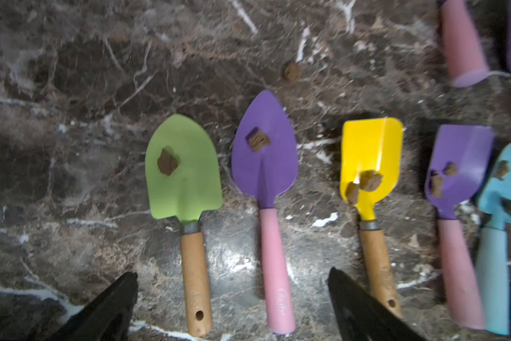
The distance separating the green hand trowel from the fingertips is 11.8cm.
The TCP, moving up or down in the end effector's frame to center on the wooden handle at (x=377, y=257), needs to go 7.7cm down.
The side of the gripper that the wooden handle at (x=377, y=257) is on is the right.
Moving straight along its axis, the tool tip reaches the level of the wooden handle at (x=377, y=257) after 7.6cm.
